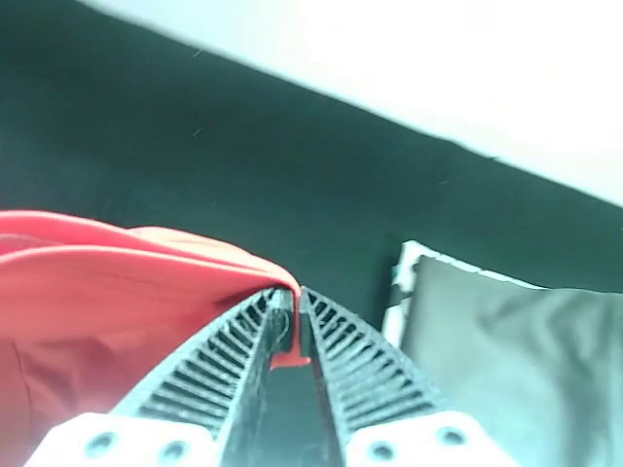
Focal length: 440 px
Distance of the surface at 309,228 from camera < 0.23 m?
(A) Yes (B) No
B
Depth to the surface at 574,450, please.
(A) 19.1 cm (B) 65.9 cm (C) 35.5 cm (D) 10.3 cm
C
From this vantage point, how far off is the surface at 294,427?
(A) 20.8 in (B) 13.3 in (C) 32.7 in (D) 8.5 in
B
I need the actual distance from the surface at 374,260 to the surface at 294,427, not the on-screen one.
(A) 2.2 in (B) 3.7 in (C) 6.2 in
C
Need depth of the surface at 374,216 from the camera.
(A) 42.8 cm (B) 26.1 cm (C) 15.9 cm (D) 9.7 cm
A
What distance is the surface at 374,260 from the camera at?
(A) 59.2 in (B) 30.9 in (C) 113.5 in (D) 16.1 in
D
